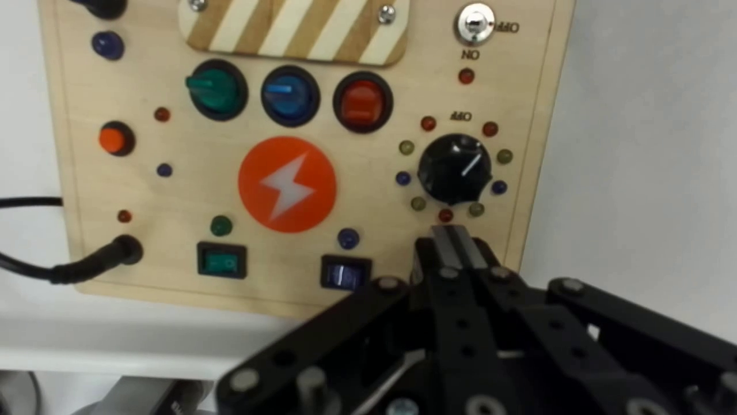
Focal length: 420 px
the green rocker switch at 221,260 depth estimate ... 18.0 cm
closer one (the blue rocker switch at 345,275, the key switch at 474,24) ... the key switch
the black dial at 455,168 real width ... 2.5 cm
